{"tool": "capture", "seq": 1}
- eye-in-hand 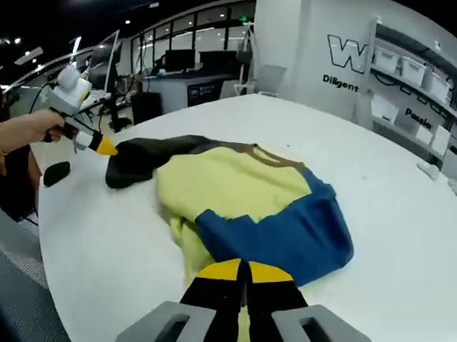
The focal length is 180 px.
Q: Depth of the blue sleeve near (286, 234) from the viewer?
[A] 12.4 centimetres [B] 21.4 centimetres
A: [B]
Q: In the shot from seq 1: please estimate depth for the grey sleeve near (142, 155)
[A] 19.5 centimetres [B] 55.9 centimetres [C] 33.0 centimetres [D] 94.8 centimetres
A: [C]
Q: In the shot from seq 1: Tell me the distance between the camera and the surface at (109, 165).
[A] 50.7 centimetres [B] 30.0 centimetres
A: [B]
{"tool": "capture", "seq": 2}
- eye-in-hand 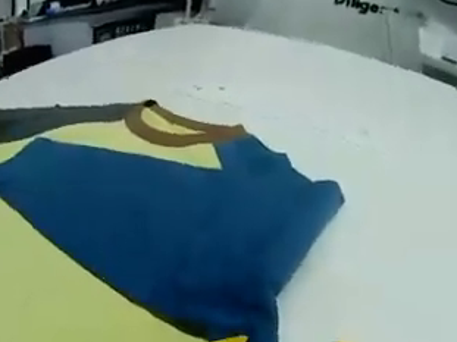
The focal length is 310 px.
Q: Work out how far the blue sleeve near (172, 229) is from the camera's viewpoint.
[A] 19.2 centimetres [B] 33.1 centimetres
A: [A]
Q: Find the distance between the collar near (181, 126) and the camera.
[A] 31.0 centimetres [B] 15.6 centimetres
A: [A]
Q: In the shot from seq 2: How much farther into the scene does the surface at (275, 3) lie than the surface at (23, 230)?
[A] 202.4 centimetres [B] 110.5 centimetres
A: [A]
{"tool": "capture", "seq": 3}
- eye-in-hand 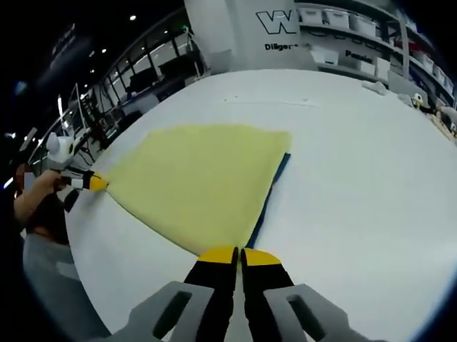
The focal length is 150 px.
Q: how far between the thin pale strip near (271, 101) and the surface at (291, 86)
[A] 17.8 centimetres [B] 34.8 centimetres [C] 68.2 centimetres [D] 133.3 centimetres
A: [A]
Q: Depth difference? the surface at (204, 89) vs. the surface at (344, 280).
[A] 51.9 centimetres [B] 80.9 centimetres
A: [A]
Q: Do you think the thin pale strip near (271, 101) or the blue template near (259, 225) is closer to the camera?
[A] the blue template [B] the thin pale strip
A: [A]
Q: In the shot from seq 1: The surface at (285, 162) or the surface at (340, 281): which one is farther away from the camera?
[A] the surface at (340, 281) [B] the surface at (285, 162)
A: [B]
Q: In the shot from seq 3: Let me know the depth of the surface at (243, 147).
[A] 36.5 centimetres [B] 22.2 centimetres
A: [B]
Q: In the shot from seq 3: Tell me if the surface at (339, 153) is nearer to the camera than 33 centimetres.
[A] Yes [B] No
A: [A]
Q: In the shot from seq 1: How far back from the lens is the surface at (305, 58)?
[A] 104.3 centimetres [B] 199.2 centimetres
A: [B]
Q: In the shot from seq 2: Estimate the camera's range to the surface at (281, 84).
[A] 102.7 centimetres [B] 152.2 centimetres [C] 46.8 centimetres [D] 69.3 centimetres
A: [C]
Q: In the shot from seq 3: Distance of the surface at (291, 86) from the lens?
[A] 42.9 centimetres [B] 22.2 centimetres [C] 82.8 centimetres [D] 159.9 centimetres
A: [A]
